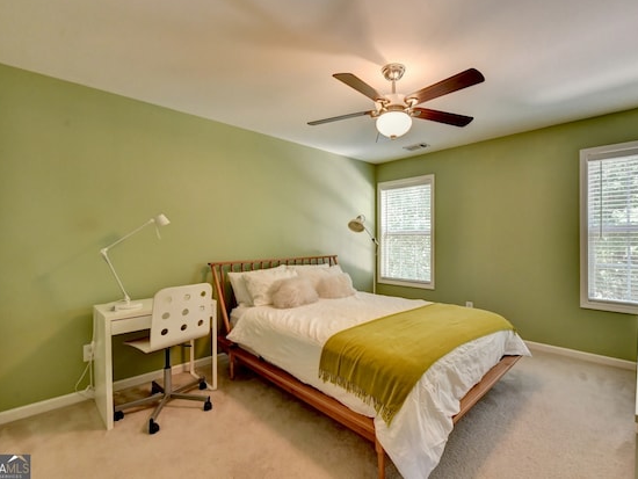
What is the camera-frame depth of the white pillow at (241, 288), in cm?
326.4
